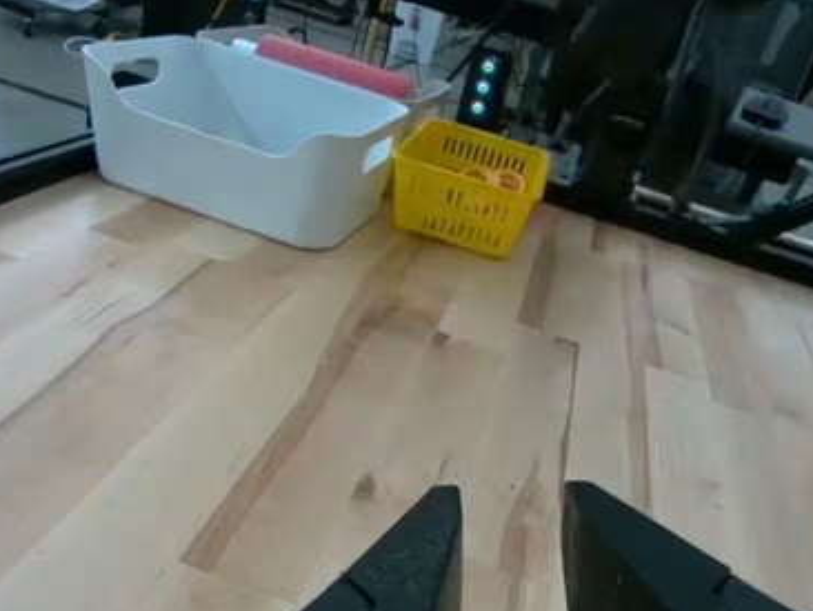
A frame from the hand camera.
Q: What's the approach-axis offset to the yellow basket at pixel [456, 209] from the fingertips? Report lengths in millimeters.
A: 447
